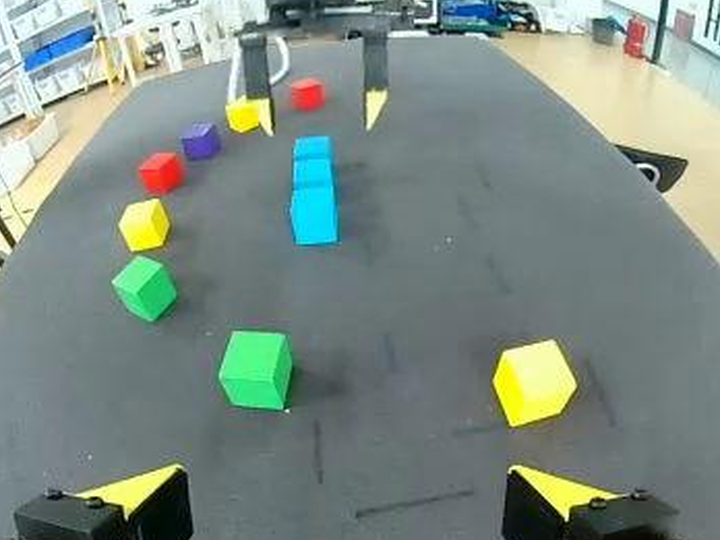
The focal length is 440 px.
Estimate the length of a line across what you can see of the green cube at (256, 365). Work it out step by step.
Actual size ≈ 4.1 cm
Endpoints: (256, 332), (256, 408)
Apparent size = 408 − 332 = 76 px
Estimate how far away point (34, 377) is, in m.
0.255
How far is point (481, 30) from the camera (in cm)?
334.2
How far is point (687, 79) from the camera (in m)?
2.763
